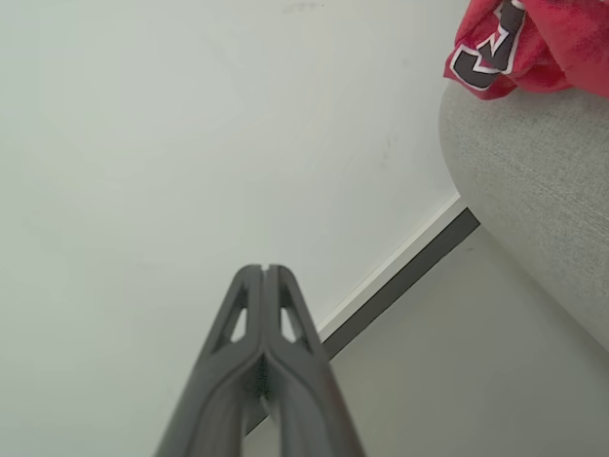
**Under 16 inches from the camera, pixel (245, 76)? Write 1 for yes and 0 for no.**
0

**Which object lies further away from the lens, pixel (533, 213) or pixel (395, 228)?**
Pixel (395, 228)

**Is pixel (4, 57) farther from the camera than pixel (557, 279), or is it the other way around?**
Pixel (4, 57)

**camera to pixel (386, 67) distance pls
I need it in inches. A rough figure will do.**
25 inches

